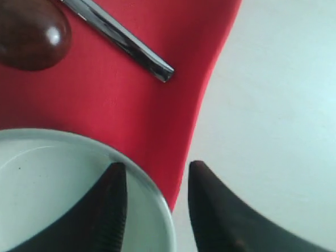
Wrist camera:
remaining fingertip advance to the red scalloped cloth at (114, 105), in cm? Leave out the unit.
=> 5.3
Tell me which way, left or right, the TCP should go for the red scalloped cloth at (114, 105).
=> left
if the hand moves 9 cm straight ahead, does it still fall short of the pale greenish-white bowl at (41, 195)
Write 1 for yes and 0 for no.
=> 0
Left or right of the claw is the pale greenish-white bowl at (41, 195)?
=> left
